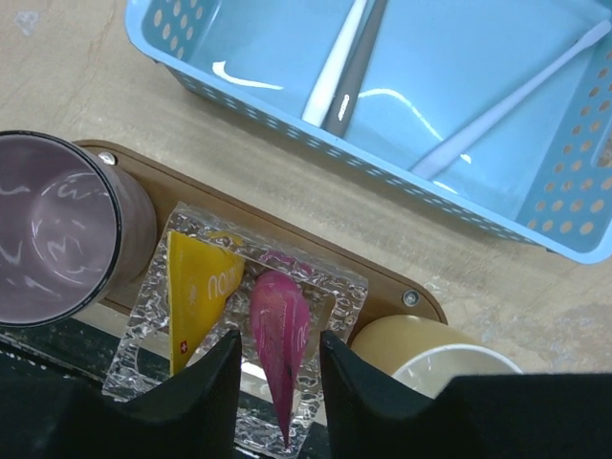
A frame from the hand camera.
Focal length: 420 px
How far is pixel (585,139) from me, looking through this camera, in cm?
Approximately 28.7 centimeters.

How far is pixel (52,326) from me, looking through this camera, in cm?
Approximately 29.3 centimeters.

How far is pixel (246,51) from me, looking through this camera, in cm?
Approximately 29.4 centimeters.

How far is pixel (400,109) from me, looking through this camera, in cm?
Approximately 30.6 centimeters.

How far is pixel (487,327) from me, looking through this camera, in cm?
Approximately 32.2 centimeters.

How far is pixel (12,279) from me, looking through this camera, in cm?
Approximately 21.1 centimeters.

